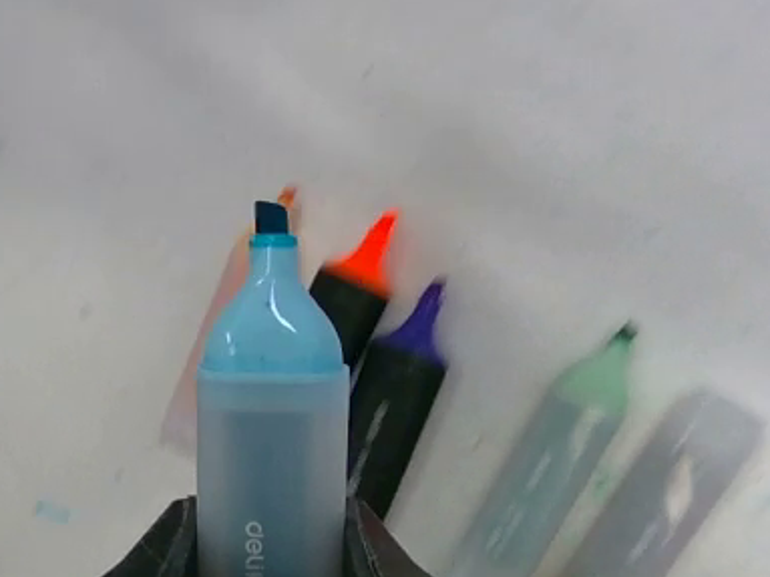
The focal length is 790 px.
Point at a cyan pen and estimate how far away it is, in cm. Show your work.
Position in the image: (272, 370)
Edges: (198, 514), (342, 514)
Span in pixels = 342 - 198 = 144 px
Physical span ≈ 2.5 cm
Distance from the camera = focal length × physical span / span in pixels = 790 × 2.5 / 144 = 13.7 cm
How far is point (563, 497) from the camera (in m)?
0.240
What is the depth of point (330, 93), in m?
0.303
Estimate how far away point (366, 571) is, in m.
0.106
